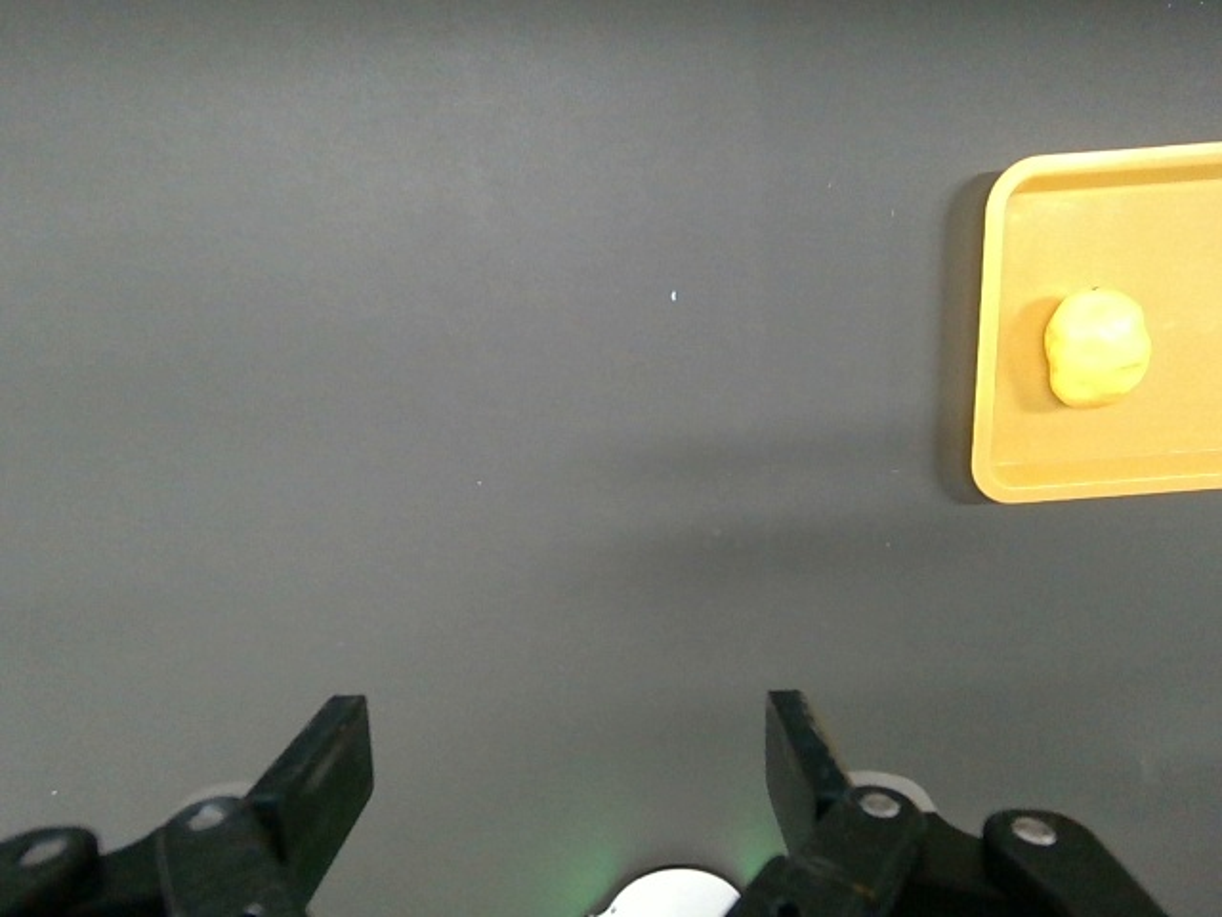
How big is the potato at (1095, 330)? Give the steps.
Physical span ≈ 9.0 cm
Edge pixels: (1090, 289), (1105, 404)
Apparent span = √((1105 − 1090)² + (404 − 289)²) = 116 px
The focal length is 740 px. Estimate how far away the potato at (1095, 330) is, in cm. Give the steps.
Depth = focal length × physical span / apparent span = 740 × 9.0 / 116 = 57.4 cm
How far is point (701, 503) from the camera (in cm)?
62.7
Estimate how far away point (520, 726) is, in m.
0.683
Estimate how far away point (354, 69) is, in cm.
53.4
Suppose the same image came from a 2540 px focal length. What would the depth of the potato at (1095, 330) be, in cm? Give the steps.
Depth = focal length × physical span / apparent span = 2540 × 9.0 / 116 = 197.1 cm
